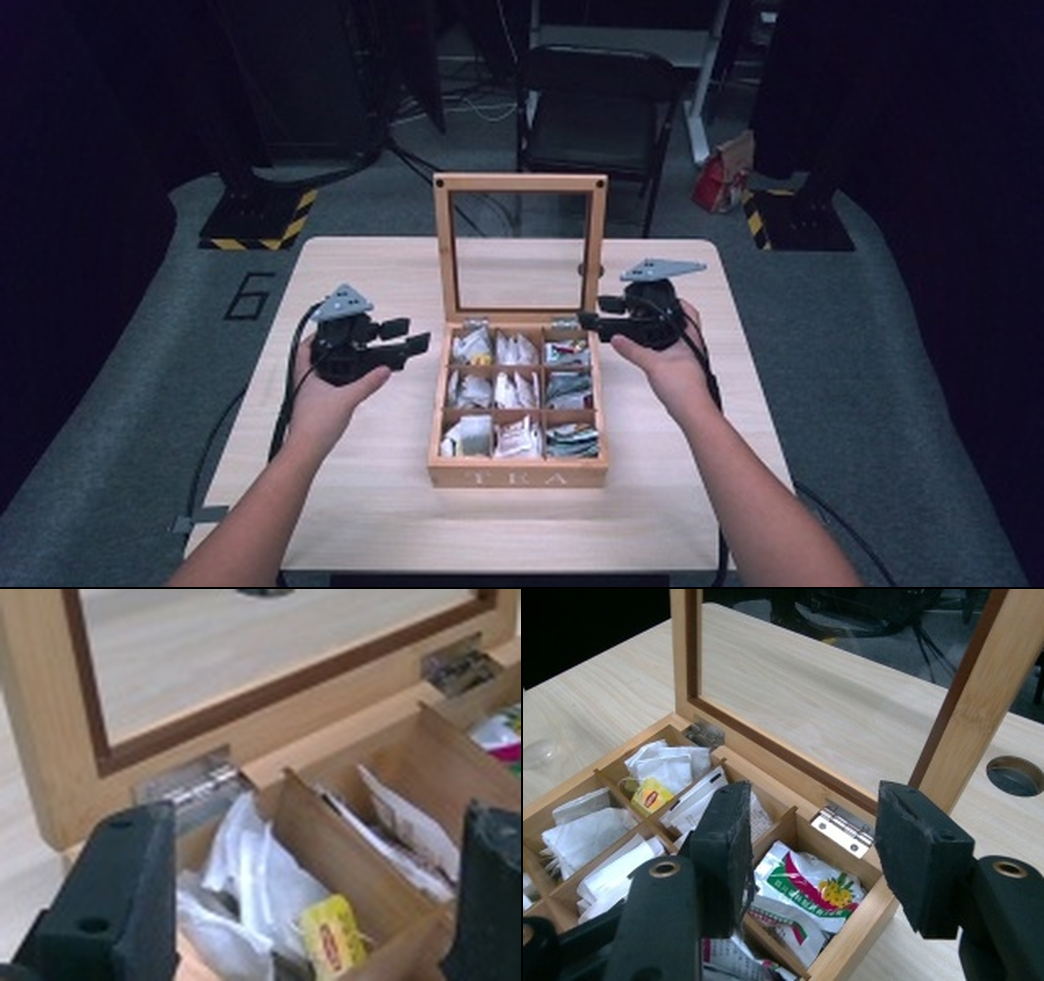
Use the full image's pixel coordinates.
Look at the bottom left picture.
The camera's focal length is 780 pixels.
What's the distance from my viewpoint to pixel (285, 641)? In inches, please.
About 10.7 inches.
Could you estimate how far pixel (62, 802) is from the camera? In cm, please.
I'd estimate 22.5 centimetres.
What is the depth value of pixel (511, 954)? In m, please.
Pixel (511, 954) sits about 0.090 metres away.
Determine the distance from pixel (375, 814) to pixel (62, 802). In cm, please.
Just about 12.6 centimetres.
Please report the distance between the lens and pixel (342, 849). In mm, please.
It's roughly 252 millimetres from the lens.
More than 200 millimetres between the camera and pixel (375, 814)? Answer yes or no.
yes
